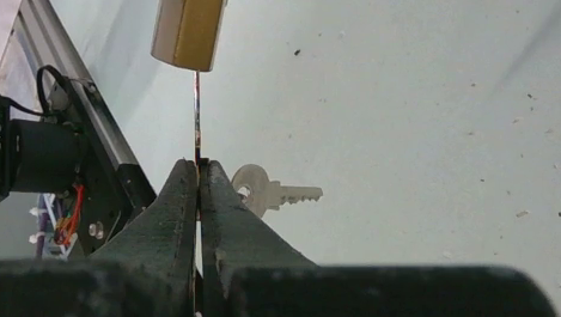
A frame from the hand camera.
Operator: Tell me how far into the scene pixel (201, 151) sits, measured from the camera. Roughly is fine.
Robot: 0.34 m.
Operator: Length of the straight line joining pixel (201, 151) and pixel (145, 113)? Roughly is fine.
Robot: 0.08 m.
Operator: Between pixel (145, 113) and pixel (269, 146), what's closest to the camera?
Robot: Pixel (269, 146).
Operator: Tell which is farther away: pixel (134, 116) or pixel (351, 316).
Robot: Pixel (134, 116).
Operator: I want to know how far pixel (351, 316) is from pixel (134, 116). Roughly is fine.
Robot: 0.39 m.
